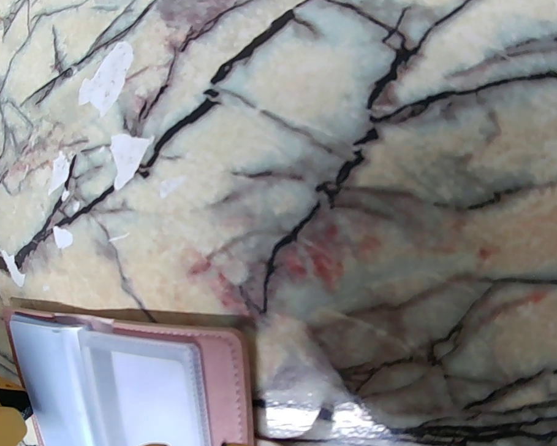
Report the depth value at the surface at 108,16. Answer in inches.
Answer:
5.9 in
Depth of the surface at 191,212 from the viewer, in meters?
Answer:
0.135 m
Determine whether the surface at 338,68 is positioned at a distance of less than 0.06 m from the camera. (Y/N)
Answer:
N
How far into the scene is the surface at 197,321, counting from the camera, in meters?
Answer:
0.136 m
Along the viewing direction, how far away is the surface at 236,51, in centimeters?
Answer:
12.3 cm
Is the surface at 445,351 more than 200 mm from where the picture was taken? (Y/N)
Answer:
N
